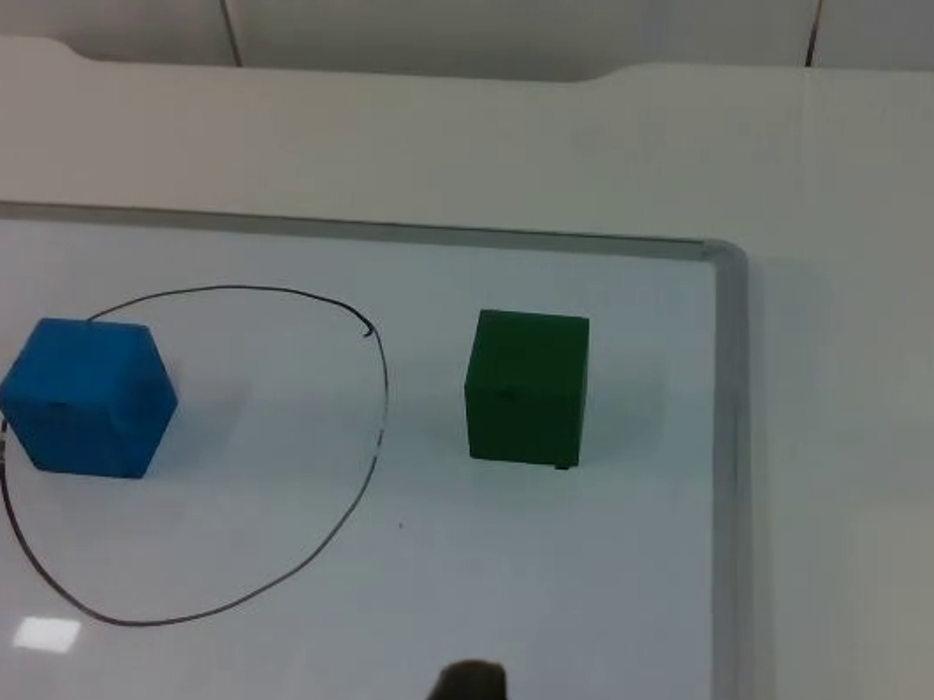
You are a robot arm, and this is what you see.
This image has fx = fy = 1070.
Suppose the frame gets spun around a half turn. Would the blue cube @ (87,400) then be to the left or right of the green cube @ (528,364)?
right
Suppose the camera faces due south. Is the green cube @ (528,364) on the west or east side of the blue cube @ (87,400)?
west
